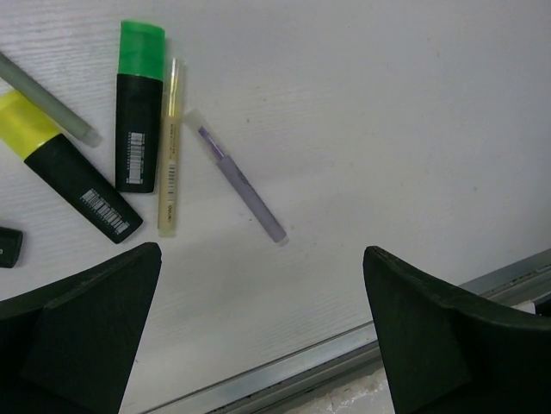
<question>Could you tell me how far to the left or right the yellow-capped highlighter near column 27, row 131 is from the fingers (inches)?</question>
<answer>left 5.3</answer>
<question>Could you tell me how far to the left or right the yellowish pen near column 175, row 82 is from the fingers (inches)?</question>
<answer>left 2.3</answer>
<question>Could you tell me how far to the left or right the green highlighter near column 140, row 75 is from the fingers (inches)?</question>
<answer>left 3.0</answer>
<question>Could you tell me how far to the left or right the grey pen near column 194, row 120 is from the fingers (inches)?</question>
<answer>left 1.9</answer>
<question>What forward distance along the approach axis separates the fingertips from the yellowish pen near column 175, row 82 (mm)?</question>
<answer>125</answer>
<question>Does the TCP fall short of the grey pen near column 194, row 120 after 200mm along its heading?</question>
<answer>nope</answer>
